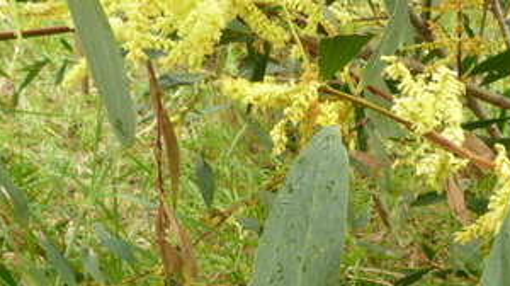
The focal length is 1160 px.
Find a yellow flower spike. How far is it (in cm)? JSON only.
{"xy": [427, 118], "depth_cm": 33.1}
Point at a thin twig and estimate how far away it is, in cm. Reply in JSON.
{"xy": [463, 150], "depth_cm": 33.5}
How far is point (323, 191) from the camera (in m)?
0.28
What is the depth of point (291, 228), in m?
0.28
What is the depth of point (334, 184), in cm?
28.0
